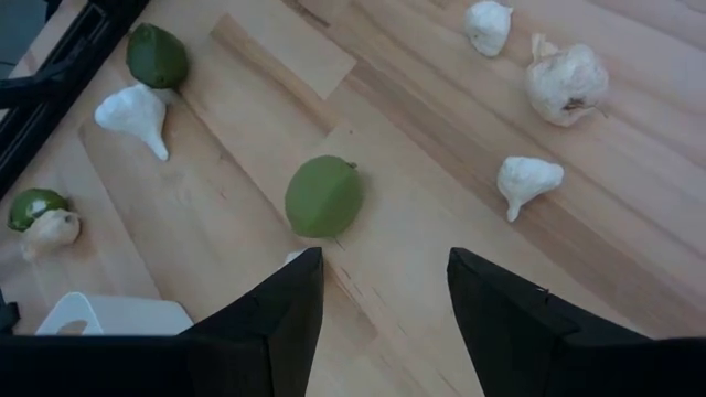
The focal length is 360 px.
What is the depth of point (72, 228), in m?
0.38
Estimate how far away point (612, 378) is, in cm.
4.7
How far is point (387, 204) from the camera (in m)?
0.26
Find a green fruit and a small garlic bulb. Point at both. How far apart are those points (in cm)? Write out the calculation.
Green fruit: at (324, 191), depth ≈ 23.8 cm
Small garlic bulb: at (567, 75), depth ≈ 18.9 cm
Offset across the image ≈ 14.6 cm
Depth offset = 23.8 - 18.9 = 4.9 cm
Total distance = sqrt(offset across the image^2 + depth offset^2) = sqrt(14.6^2 + 4.9^2) = 15.4 cm
